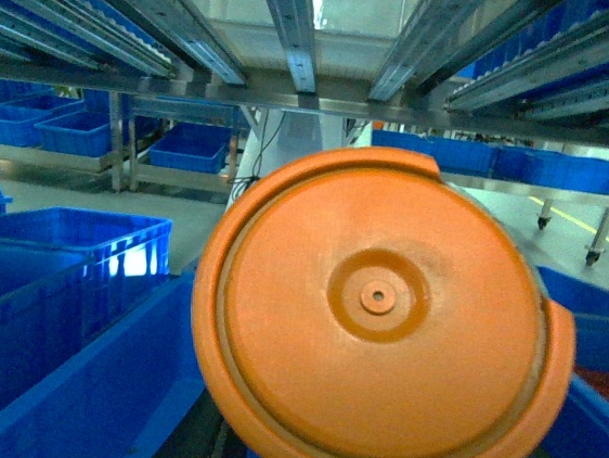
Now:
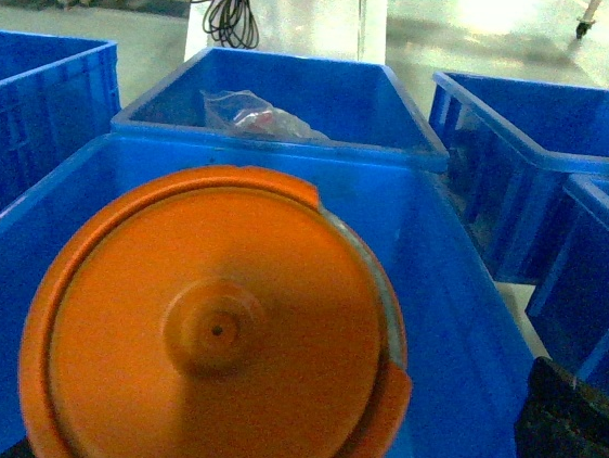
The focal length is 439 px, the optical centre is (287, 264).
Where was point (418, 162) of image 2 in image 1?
hidden
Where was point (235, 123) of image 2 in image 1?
hidden
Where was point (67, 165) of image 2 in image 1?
[157, 297]
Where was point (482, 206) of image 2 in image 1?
hidden
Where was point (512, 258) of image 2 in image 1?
hidden
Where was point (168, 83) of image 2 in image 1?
hidden
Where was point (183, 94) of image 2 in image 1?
hidden
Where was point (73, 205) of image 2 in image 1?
[157, 323]
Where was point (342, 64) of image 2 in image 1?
hidden
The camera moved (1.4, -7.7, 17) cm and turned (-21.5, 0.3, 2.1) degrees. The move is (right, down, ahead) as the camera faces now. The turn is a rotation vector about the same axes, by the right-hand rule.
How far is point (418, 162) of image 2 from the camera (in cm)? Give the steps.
Match in image 1: hidden, so can't triangulate
Depth by eye ≈ 43.5 cm
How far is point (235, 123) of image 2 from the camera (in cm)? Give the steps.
Match in image 1: hidden, so can't triangulate
Depth by eye ≈ 63.4 cm
